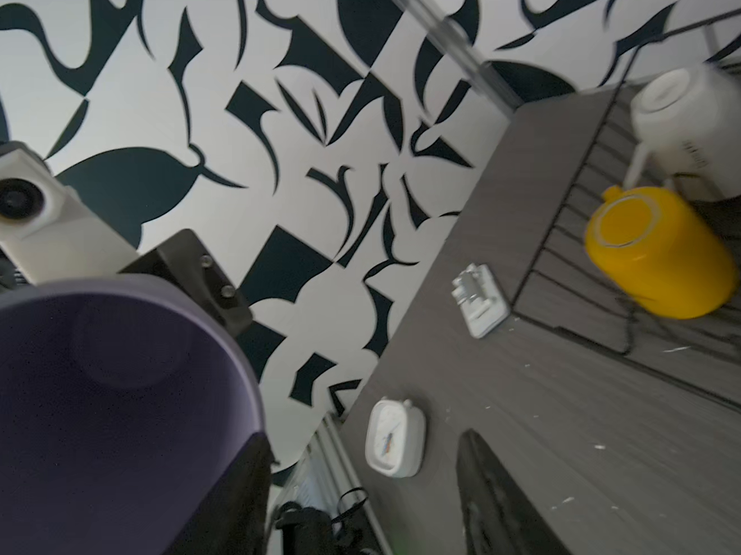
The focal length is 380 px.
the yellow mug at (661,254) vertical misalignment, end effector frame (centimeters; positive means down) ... 6
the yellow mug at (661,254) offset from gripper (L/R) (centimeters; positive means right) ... 24
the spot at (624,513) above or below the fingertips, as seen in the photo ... below
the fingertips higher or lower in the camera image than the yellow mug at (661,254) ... lower
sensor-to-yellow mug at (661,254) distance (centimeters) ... 30
